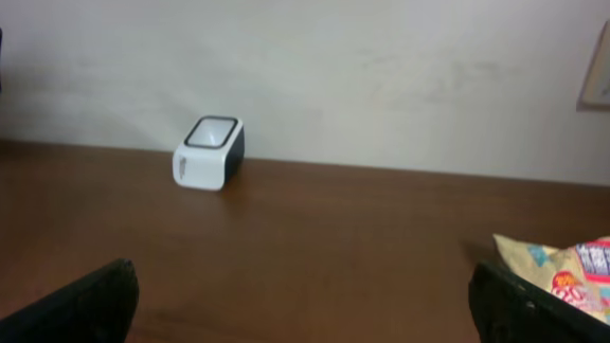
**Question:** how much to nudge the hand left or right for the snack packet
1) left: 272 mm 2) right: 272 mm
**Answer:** 2) right: 272 mm

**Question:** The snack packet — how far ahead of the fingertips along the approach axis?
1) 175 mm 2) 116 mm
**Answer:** 1) 175 mm

